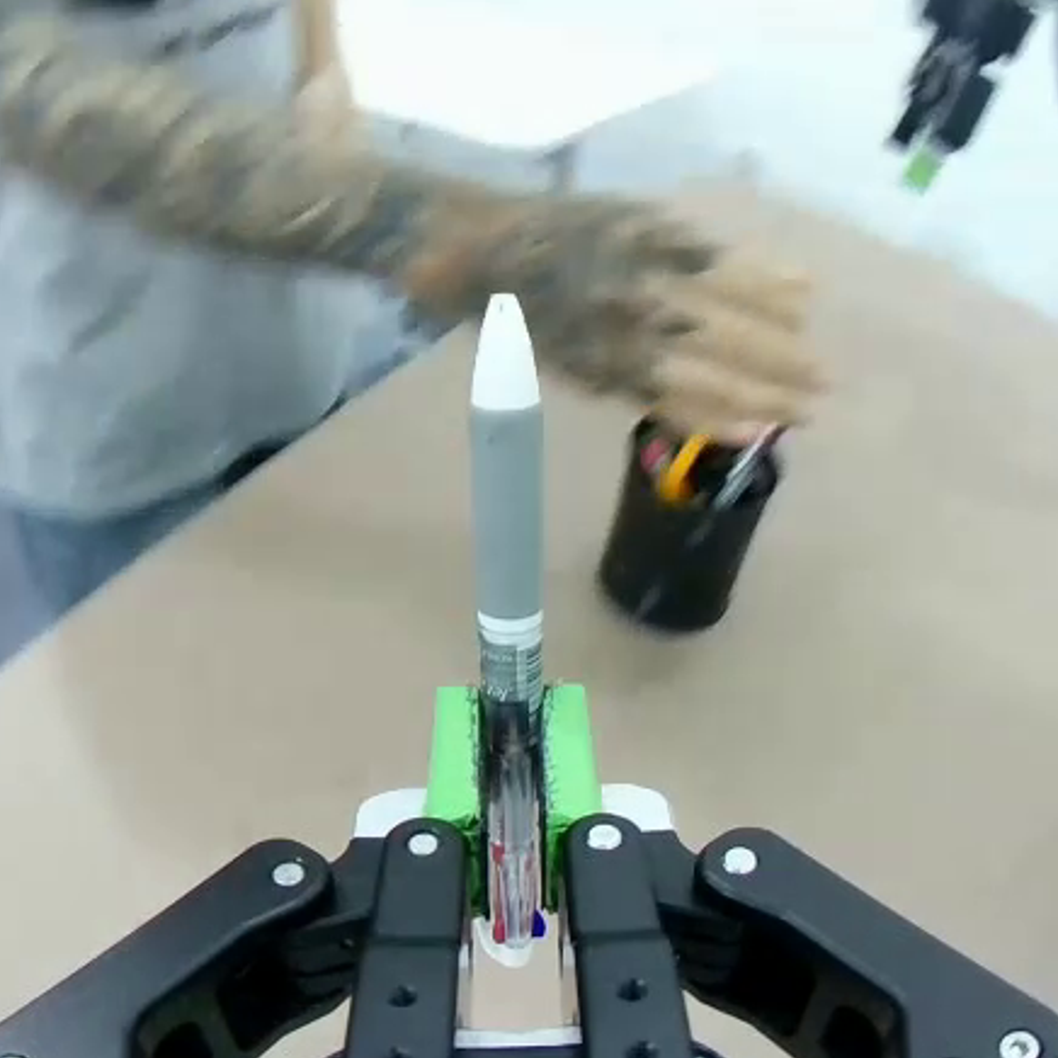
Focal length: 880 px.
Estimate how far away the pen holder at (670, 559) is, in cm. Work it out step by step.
Actual size ≈ 7.2 cm
Edge pixels: (615, 515), (746, 551)
Size in pixels = √((746 − 615)² + (551 − 515)²) = 136 px
Distance from the camera = focal length × actual size ÷ size in pixels = 880 × 7.2 ÷ 136 = 46.6 cm
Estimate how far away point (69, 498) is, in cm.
59.5
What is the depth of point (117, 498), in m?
0.607
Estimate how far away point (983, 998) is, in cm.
6.7
